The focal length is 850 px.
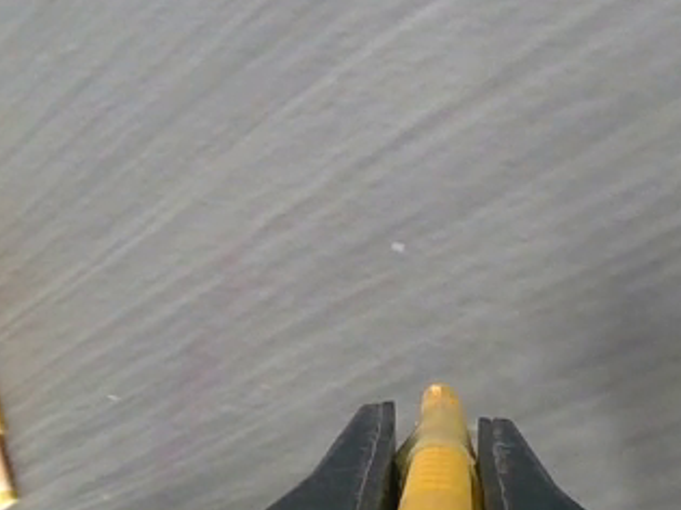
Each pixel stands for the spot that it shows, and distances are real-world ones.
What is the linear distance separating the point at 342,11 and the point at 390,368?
0.122m

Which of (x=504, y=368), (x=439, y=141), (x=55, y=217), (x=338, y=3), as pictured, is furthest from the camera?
(x=55, y=217)

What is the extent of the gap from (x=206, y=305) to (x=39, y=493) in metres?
0.134

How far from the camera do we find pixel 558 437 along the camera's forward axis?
0.233 meters

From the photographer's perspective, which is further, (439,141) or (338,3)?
(338,3)

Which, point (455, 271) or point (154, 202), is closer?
point (455, 271)

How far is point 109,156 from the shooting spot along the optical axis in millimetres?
372

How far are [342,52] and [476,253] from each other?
0.088m

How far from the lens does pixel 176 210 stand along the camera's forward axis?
13.50 inches

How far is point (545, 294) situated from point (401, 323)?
0.169 feet

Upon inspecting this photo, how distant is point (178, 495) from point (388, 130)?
0.533 feet

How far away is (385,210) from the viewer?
27.9cm

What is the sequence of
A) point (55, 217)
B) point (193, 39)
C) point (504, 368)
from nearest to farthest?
point (504, 368) → point (193, 39) → point (55, 217)

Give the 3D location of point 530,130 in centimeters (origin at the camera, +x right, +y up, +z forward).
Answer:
(5.6, 3.6, 24.8)

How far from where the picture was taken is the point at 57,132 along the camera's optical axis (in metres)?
0.396

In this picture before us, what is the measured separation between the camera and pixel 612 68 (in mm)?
233

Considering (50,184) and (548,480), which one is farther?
(50,184)

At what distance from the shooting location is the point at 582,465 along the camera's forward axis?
0.227 meters

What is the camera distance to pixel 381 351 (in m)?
0.275

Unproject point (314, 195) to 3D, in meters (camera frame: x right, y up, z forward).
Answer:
(-0.008, 0.020, 0.299)

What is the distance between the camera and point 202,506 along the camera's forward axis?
1.057 feet

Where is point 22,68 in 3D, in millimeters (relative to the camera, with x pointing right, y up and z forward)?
(-143, 84, 417)
